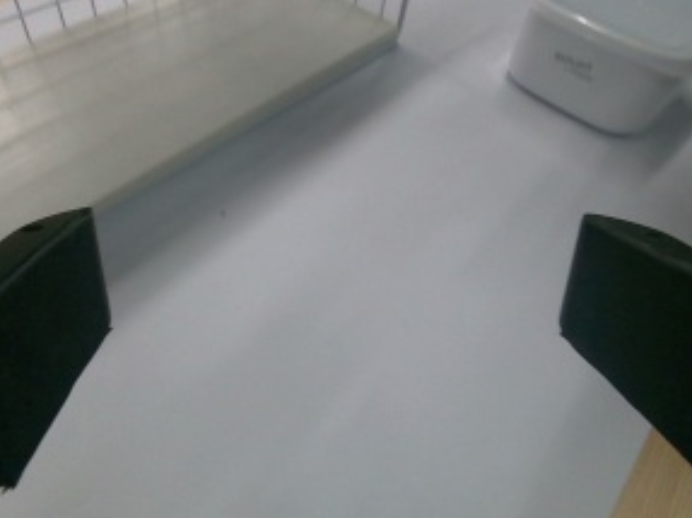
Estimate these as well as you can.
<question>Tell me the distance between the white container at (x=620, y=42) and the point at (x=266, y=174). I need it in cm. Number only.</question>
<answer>22.8</answer>
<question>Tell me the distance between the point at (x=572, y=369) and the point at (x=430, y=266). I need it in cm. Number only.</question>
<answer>8.2</answer>
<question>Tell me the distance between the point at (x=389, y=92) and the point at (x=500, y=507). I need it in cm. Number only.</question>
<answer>26.8</answer>
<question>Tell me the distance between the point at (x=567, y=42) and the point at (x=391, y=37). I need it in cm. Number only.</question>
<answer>12.2</answer>
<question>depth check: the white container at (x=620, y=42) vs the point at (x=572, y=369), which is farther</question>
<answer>white container at (x=620, y=42)</answer>
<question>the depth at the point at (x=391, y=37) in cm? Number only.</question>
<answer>39.5</answer>
